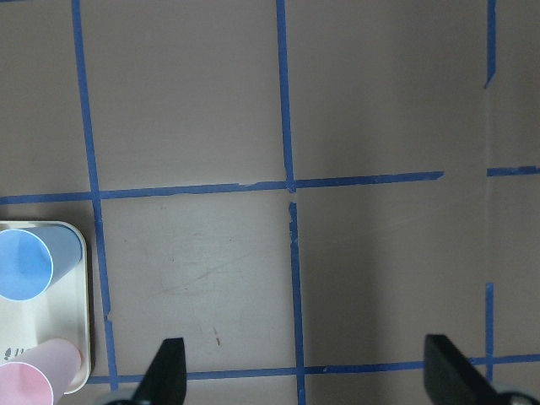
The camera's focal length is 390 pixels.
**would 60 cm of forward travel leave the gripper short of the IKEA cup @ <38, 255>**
No

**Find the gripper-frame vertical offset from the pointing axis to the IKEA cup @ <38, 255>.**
3.8 cm down

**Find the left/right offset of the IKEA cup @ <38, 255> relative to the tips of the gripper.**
29.7 cm left

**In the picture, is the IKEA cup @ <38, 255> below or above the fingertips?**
Above

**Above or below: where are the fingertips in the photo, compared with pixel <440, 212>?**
Below

